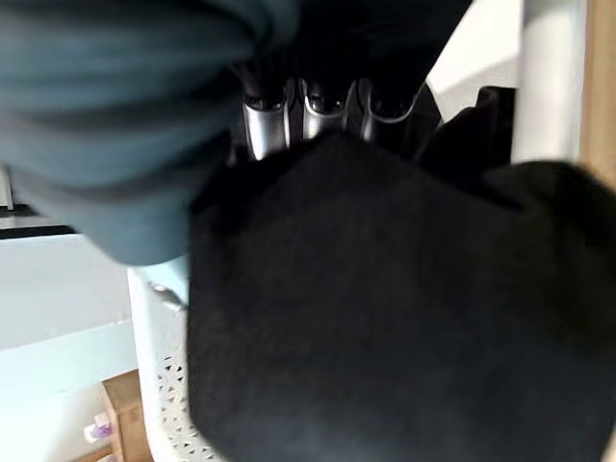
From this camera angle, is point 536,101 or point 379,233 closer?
point 379,233

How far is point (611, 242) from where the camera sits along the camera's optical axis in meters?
0.057

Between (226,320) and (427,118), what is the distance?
91mm

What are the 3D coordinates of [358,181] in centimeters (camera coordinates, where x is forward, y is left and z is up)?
(6.6, -1.3, 1.4)

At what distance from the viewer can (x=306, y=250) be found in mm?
61

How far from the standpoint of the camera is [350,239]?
61mm

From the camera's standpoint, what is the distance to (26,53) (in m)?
0.034

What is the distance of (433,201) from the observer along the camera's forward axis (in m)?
0.063

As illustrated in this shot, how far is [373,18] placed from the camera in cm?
6.0

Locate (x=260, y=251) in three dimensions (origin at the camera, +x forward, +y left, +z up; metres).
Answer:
(0.062, 0.008, -0.002)

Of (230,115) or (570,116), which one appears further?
(570,116)

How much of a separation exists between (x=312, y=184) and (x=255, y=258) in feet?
0.070

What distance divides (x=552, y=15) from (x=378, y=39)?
0.235 ft

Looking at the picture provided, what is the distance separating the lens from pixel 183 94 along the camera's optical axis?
4.8 centimetres

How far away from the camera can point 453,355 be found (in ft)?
0.169

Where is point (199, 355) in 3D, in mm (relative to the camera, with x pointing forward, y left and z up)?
(58, 20, -23)

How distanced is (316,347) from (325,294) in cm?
1.0

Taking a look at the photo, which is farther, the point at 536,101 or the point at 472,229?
the point at 536,101

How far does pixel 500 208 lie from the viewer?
0.063 meters

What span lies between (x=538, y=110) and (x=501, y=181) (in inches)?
1.99
